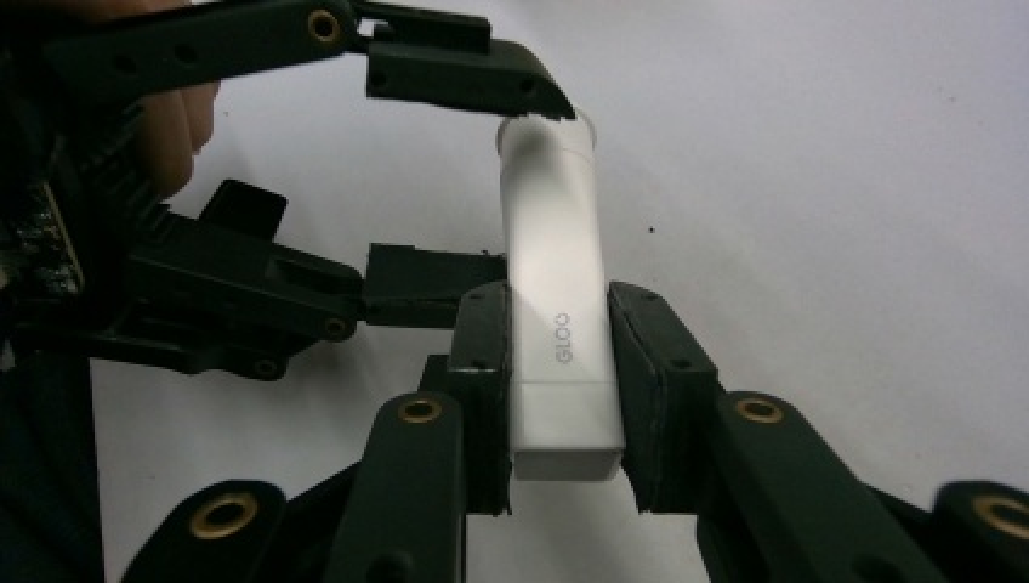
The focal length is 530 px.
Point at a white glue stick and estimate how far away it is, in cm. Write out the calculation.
Location: (552, 244)
Edges: (510, 303), (606, 293)
Size in the image = √((606 - 510)² + (303 - 293)²) = 97 px
Actual size ≈ 1.6 cm
Depth = focal length · actual size / size in the image = 530 · 1.6 / 97 = 8.7 cm
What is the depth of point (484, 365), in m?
0.070
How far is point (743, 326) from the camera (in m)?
0.163
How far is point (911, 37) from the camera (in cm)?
22.6
